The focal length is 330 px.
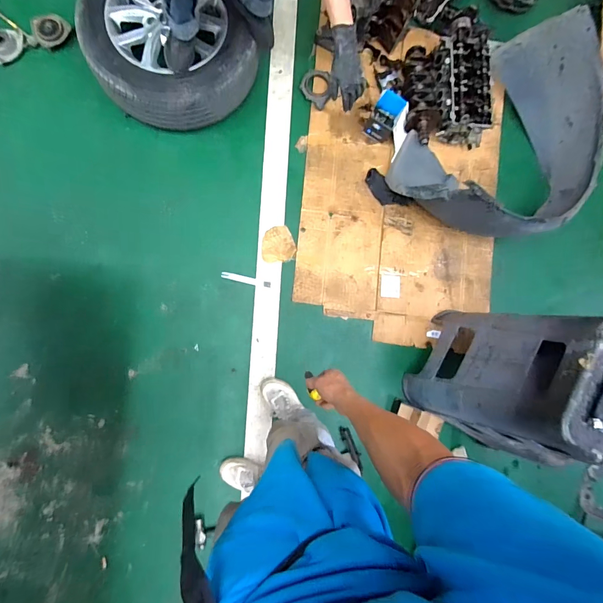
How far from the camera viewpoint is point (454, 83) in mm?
1470

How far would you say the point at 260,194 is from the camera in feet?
4.513

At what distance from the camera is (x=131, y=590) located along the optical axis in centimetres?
118.8

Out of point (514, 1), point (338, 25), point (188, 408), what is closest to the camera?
point (338, 25)

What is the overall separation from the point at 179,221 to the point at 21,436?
1019mm

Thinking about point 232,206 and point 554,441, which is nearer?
point 554,441

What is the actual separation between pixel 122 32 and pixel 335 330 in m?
1.348

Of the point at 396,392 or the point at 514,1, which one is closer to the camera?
the point at 396,392

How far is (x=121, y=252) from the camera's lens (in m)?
1.273

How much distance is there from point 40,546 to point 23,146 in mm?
1557

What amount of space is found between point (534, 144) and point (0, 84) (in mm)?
2258

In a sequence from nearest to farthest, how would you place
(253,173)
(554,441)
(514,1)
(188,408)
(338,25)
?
(554,441) < (338,25) < (188,408) < (253,173) < (514,1)

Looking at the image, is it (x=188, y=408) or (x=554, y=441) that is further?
(x=188, y=408)

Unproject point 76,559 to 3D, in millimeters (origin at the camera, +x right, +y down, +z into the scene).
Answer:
(-861, 985, 1192)

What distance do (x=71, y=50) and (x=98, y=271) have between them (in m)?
0.930

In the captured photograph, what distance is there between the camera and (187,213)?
1320 millimetres

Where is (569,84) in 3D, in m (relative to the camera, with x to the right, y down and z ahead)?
(1.113, -0.901, 1.476)

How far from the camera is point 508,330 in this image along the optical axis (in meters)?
0.978

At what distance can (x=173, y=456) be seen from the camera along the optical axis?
1238 millimetres

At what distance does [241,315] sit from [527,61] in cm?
160.7

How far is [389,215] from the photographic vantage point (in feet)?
4.660

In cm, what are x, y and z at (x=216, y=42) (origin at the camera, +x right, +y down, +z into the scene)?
(-31.9, -95.3, 123.5)

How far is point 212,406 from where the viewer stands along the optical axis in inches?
49.96
